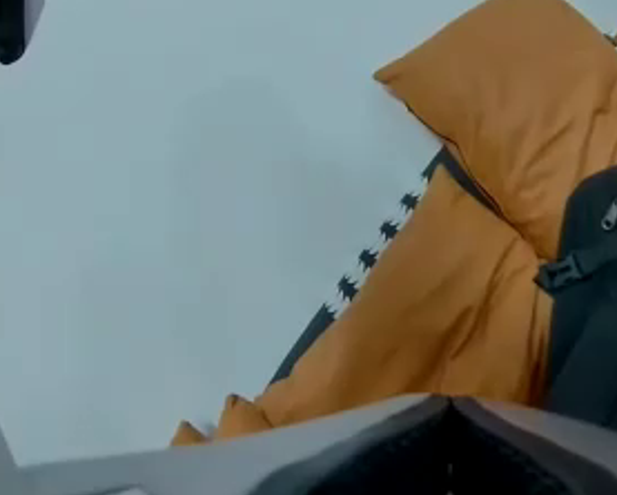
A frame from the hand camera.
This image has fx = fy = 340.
Using depth, how far is the spot at pixel (277, 413) from the orange cushion @ (517, 110)? 26.3 in
Using depth, how far is the spot at pixel (168, 360) from the spot at pixel (232, 217)? 13.3 in
Using depth, how far is the spot at pixel (560, 112) from the spot at pixel (328, 81)? 17.7 in
Using depth, how far is the spot at pixel (288, 76) from the spot at pixel (315, 413)? 24.3 in
Hey, which is nearer the camera, the spot at pixel (288, 76) or the spot at pixel (560, 112)? the spot at pixel (560, 112)
distance camera the orange cushion @ (517, 110) 17.4 in
